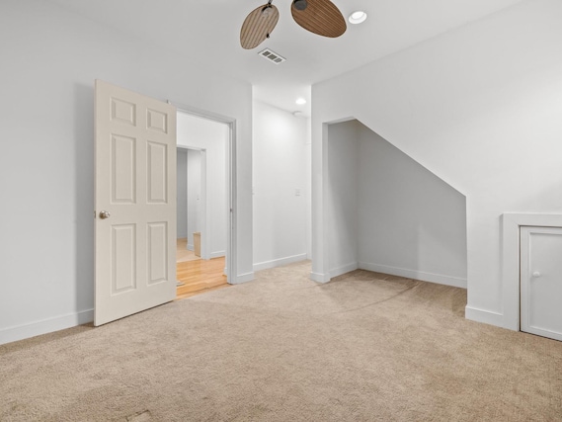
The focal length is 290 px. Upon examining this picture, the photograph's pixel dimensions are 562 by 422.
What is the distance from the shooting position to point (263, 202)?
4650mm

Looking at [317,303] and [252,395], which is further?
[317,303]

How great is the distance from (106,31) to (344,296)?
11.7ft

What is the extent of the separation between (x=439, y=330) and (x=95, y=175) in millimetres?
3157

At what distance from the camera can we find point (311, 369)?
1819 mm

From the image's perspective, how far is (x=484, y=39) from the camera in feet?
8.33

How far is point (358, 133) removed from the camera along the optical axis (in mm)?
4498

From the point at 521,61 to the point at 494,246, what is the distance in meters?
1.53

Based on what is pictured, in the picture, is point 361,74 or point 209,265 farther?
point 209,265

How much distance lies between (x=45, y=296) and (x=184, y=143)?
10.5 ft

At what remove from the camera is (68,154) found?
2.44m

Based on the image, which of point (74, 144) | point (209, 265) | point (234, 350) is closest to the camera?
point (234, 350)

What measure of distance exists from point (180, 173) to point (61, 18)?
6.22 metres

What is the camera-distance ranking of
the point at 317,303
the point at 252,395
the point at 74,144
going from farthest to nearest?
the point at 317,303 > the point at 74,144 > the point at 252,395

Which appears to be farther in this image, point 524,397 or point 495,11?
point 495,11

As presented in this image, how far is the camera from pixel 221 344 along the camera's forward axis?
214 centimetres

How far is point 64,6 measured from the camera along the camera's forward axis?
2.38m

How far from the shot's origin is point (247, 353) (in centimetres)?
201

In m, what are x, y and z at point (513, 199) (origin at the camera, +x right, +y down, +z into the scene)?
(1.93, -0.10, 2.44)

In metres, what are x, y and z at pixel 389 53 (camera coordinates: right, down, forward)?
(1.17, -1.70, 3.13)

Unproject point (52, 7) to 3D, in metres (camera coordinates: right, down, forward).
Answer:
(-1.90, -1.69, 2.33)

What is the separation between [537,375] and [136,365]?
2.50 m

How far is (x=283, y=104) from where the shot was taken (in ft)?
15.3
